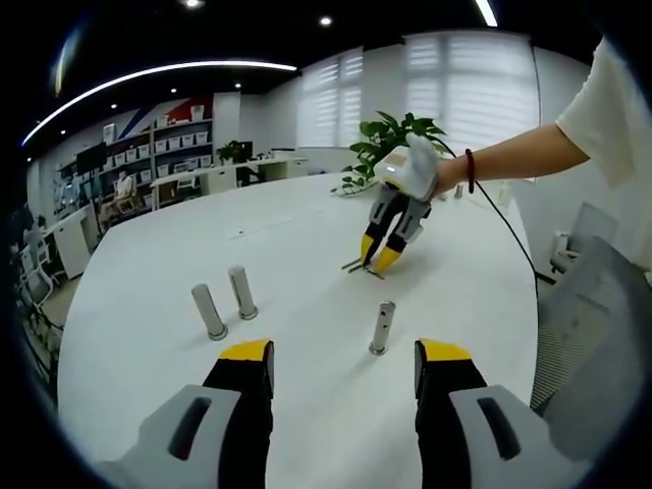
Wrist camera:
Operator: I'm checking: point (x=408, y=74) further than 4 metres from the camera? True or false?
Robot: False
